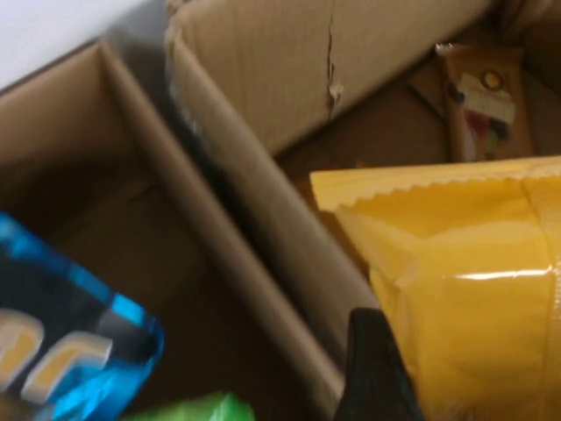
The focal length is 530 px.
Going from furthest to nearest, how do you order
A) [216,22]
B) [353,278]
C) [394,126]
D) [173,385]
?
[394,126]
[173,385]
[216,22]
[353,278]

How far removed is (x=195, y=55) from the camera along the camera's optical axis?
0.778 ft

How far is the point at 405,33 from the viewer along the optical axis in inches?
13.70

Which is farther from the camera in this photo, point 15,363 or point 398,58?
point 398,58

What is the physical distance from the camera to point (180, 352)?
12.97 inches

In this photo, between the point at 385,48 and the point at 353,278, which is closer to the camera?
the point at 353,278

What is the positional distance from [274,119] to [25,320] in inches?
7.43

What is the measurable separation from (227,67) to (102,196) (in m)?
0.133

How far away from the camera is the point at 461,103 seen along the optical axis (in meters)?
0.375

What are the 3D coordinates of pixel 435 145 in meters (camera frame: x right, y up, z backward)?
(0.113, 0.052, -0.381)

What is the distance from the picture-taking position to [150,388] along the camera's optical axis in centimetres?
32.2

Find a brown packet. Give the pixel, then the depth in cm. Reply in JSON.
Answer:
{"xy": [481, 102], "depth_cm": 37.5}

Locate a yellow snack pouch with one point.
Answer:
(472, 290)

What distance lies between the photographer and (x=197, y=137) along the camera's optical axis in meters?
0.252

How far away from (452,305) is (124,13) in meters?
0.198

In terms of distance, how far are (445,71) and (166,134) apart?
0.803 ft

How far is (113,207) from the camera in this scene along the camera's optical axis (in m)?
0.357

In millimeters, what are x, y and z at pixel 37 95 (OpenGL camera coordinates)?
(-109, 56, -242)

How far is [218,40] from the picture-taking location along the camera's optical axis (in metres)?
0.240
